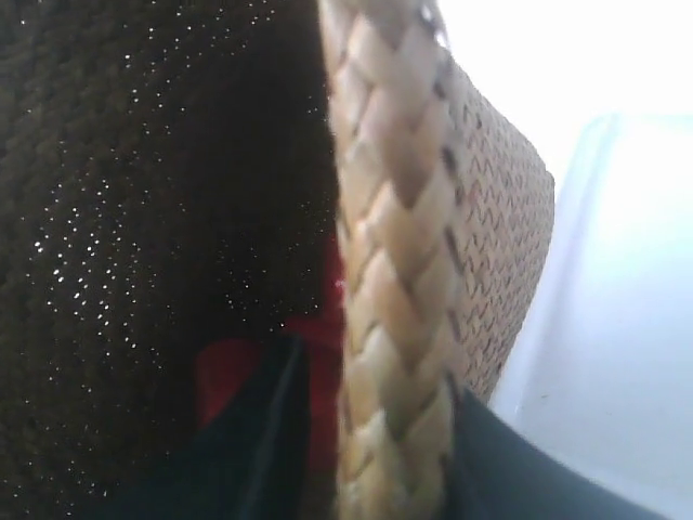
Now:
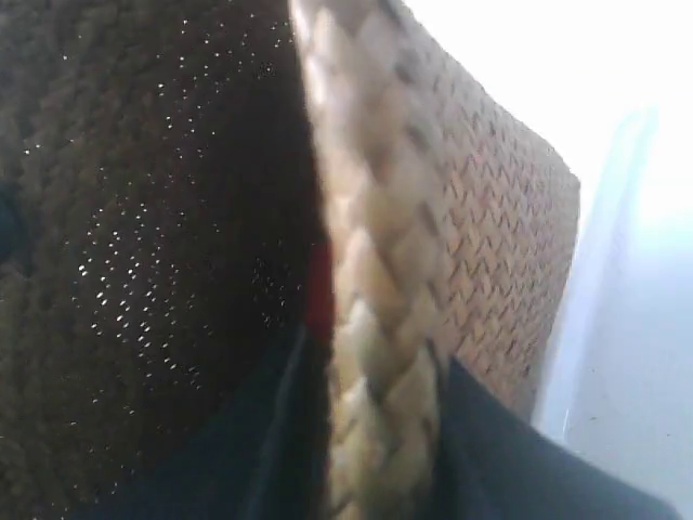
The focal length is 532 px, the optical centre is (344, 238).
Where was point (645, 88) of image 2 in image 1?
[615, 50]
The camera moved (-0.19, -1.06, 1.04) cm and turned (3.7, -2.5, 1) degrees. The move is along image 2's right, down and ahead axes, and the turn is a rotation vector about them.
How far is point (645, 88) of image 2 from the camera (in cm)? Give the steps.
Same point in image 1: (615, 50)
Lens distortion: small
With the camera's turn undone = (615, 50) rotated by (-3.7, 2.5, -1) degrees = (636, 79)
Shift in x = 636 - 645 = -9 px, too small to triangulate
Estimated depth ≈ 43.8 cm
